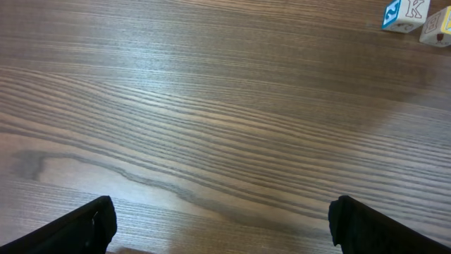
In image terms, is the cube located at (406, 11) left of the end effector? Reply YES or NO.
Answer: NO
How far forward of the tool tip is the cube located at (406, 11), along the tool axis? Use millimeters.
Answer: 210
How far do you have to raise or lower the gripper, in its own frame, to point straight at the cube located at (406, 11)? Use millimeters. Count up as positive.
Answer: 77
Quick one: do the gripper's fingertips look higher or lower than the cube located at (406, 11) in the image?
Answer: lower
